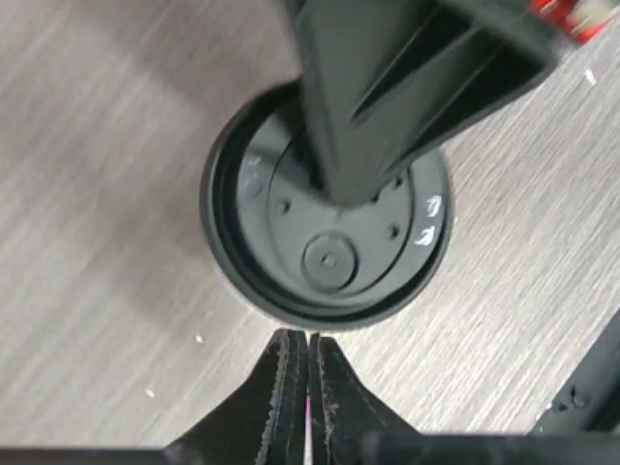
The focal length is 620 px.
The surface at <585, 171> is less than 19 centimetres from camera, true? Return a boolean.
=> False
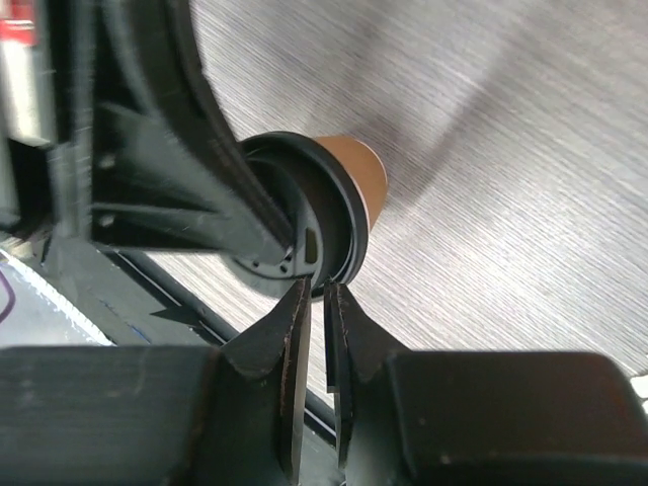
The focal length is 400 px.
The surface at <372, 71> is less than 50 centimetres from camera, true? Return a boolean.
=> True
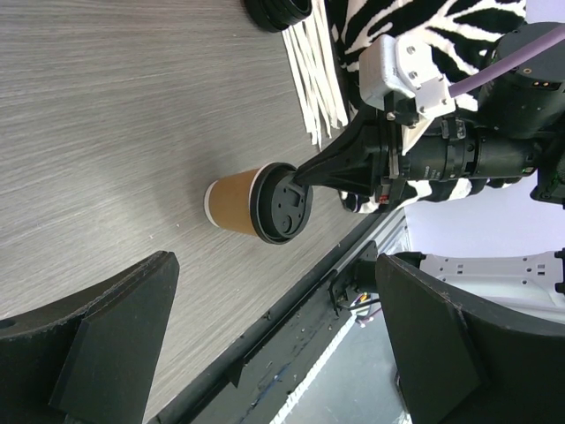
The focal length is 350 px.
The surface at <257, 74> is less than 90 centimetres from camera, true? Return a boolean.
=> True
